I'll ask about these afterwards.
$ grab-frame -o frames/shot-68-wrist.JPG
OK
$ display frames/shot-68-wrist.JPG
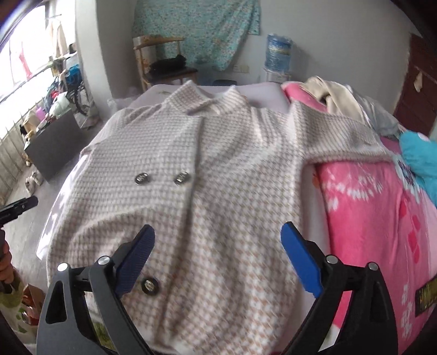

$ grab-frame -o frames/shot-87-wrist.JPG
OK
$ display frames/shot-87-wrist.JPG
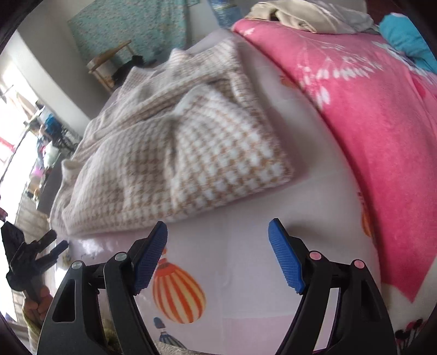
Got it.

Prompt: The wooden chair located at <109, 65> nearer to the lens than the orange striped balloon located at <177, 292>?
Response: no

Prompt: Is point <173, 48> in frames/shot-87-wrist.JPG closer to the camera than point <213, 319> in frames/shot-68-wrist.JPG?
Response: no

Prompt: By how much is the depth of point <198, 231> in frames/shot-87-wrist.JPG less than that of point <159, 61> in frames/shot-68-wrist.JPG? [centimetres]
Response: 86 centimeters

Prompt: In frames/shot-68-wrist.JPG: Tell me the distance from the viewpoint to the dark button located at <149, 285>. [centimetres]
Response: 18 centimeters

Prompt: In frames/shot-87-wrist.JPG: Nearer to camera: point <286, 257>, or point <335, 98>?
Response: point <286, 257>

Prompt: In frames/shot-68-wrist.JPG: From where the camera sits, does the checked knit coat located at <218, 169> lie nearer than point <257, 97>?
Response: yes

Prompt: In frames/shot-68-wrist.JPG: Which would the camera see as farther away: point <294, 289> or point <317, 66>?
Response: point <317, 66>

